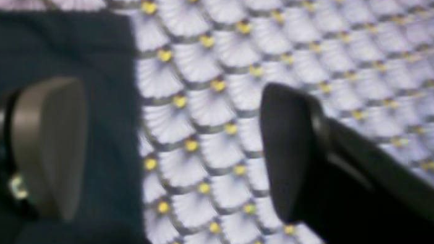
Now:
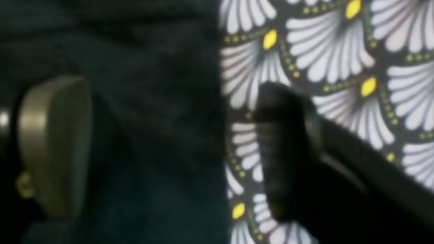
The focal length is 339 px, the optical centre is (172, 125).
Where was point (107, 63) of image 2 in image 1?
[60, 67]
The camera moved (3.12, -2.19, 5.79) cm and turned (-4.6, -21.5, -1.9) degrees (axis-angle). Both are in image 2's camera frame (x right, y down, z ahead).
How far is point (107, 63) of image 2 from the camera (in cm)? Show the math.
Match in image 1: (60, 67)
Lens distortion: small
Corrected for the turn = (60, 67) rotated by (4.6, 21.5, 1.9) degrees = (193, 40)
Shift in x = 193 - 107 = 86 px
Pixels from centre = 193 - 172 = 21 px
Depth = (focal length * move right - pixels from centre * move ahead) / shift = (339 * 3.12 - 21 * 5.79) / 86 = (1057.68 - 121.59) / 86 = 936.09 / 86 = 10.9 cm
